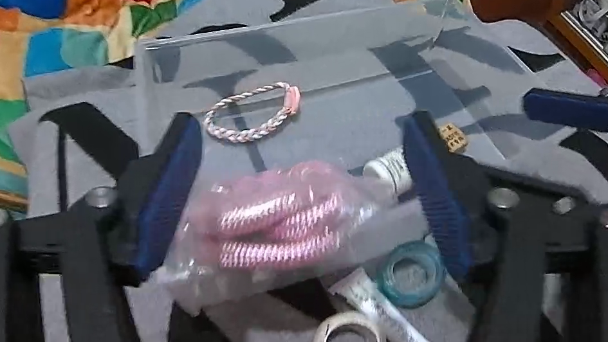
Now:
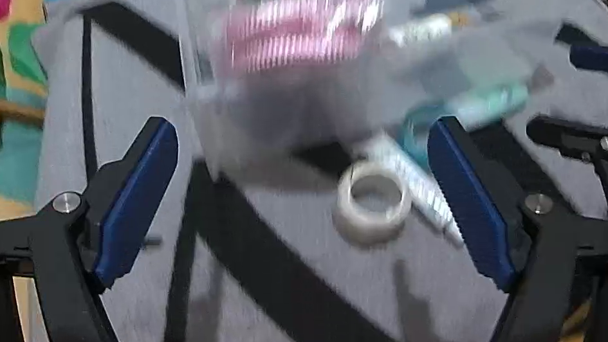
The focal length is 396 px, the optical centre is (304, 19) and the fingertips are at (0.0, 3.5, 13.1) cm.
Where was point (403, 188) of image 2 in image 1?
[379, 336]
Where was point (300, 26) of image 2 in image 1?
[275, 234]
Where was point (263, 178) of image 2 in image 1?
[242, 315]
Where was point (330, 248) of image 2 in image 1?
out of view
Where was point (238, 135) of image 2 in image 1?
[214, 291]
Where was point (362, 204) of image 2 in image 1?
out of view
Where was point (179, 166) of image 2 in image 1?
[159, 300]
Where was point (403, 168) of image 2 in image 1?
[380, 312]
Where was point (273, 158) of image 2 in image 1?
[251, 297]
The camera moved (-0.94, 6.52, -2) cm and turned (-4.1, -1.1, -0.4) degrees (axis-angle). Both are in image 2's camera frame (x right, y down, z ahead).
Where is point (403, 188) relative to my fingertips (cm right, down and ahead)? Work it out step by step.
Match in image 1: (379, 336)
Lens distortion: too large to triangulate
Estimated depth ≈ 17.8 cm
Right of the camera ≈ 4.9 cm
Down from the camera ≈ 8.3 cm
From the fingertips = (right, down, depth) - fingertips = (4.9, 8.3, 17.8) - (0.0, 3.5, 13.1) = (4.9, 4.8, 4.7) cm
If I closed now, would that point be between the fingertips? no
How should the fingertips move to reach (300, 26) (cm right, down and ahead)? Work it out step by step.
Match in image 1: (275, 234)
Lens distortion: too large to triangulate
Estimated depth ≈ 15.6 cm
Right of the camera = (x - centre x) × depth / focal length = (300 - 304) × 15.6 / 396 = -0.2 cm
Down from the camera = (y - centre y) × depth / focal length = (26 - 19) × 15.6 / 396 = 0.3 cm
From the fingertips = (right, down, depth) - fingertips = (-0.2, 0.3, 15.6) - (0.0, 3.5, 13.1) = (-0.2, -3.2, 2.5) cm
If I closed now, would that point be between the fingertips? no
